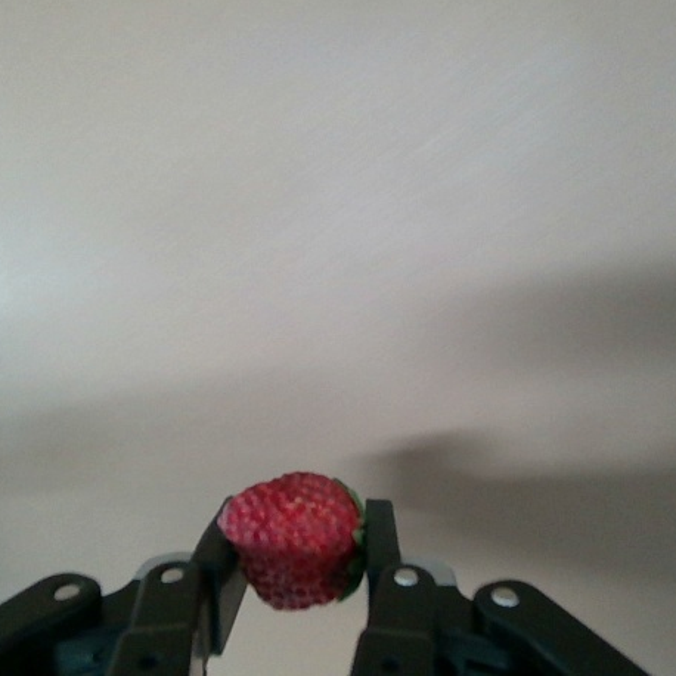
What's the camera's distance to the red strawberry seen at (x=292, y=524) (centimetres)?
13.2 cm
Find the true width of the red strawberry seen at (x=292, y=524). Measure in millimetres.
30 mm
